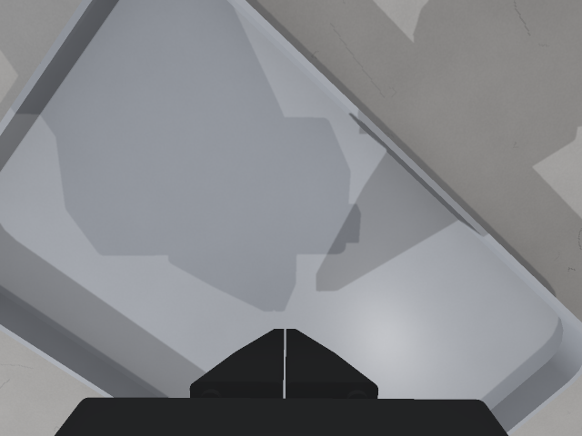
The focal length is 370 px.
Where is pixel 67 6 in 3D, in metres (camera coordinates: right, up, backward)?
(-0.072, 0.068, -0.119)

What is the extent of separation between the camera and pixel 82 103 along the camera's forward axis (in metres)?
0.123

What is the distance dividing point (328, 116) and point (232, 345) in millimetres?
96

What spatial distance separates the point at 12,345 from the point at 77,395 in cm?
3.3

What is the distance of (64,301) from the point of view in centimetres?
14.1

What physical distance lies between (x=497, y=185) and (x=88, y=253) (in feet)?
0.506

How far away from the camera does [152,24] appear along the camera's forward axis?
0.386 ft

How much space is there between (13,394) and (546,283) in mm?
225

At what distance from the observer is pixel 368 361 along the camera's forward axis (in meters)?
0.152

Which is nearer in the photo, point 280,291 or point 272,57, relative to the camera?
point 272,57

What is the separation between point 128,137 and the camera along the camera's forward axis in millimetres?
126

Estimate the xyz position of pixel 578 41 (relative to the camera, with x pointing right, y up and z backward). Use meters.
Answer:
(0.098, 0.060, -0.125)

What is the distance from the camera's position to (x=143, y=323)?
0.145 meters

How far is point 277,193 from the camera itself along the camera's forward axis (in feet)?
0.436

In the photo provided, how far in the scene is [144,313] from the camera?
14.4 cm
